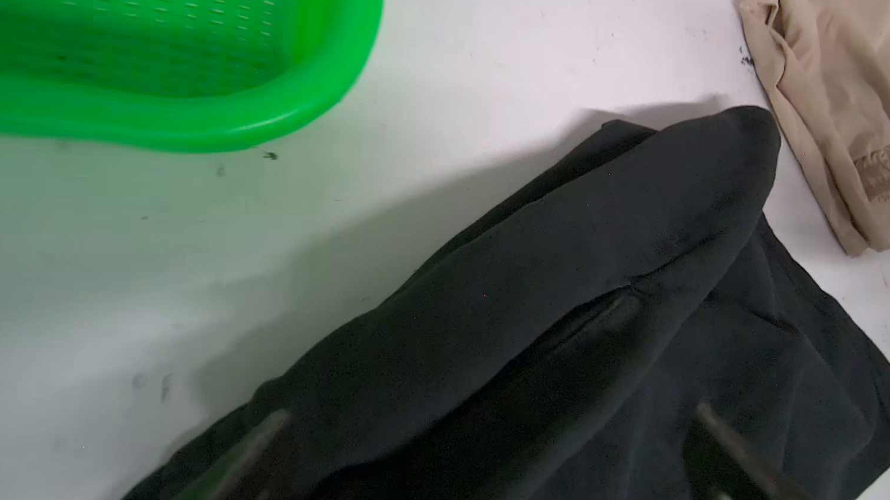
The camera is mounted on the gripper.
Q: What's the fingertip-to-target distance if the target is the black cloth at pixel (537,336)?
A: around 9.7 cm
Q: What's the fingertip-to-target distance if the target is the green plastic basket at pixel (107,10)?
A: around 26.0 cm
